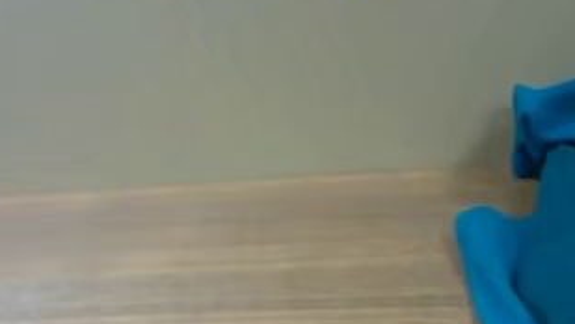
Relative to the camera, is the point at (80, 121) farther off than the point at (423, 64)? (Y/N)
Y
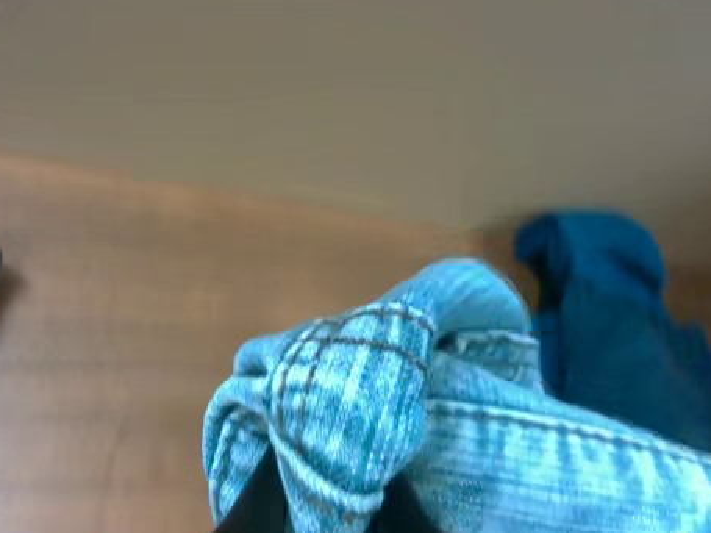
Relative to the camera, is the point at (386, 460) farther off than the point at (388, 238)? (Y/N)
N
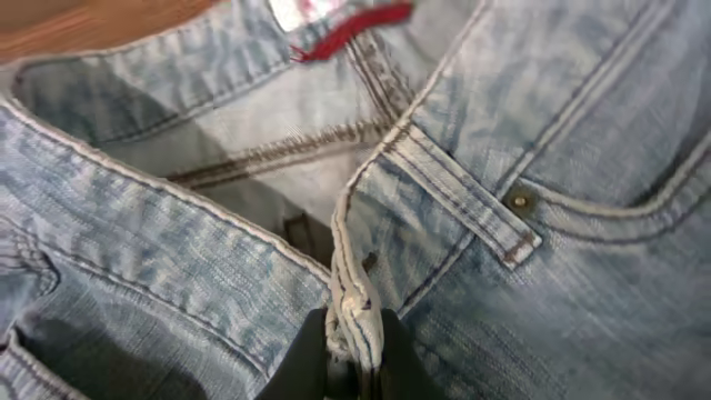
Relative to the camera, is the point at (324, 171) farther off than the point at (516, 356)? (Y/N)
Y
